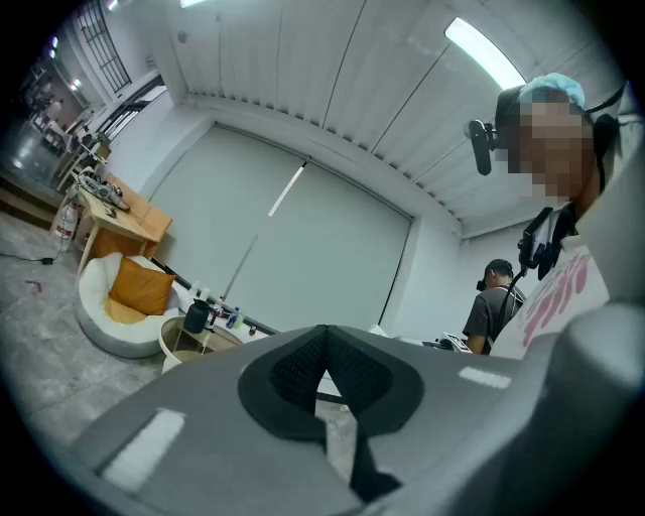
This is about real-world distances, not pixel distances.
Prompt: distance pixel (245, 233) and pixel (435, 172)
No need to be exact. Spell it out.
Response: Two hundred fifty centimetres.

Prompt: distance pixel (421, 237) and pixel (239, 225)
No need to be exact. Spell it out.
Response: Two hundred thirty-one centimetres.

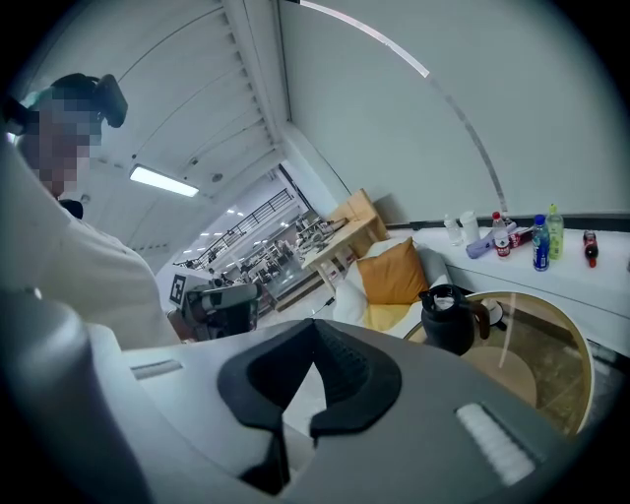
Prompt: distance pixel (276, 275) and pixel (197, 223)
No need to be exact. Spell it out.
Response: Two hundred forty-two centimetres.

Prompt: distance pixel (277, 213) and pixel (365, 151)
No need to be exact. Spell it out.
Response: Three hundred forty-five centimetres.

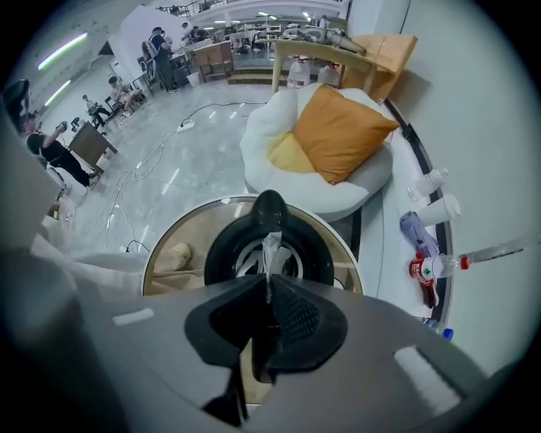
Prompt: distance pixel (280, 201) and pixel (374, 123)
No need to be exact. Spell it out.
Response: Fifty-three centimetres.

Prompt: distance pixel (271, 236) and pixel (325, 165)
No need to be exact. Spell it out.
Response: Fifty-six centimetres.

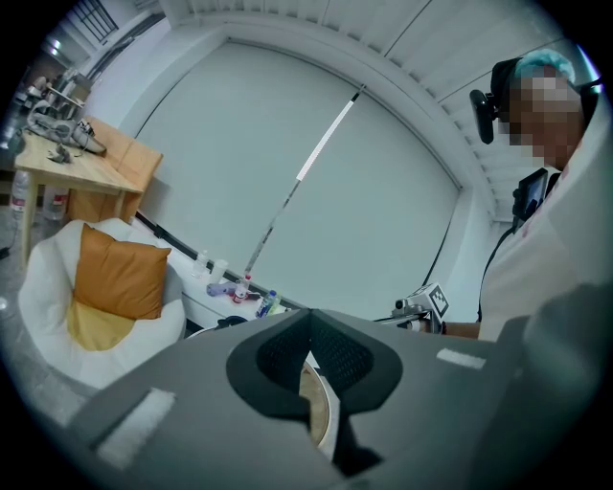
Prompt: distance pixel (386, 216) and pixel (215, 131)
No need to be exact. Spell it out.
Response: One hundred fifty-nine centimetres.

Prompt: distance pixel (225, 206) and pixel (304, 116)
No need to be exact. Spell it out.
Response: Ninety-five centimetres.

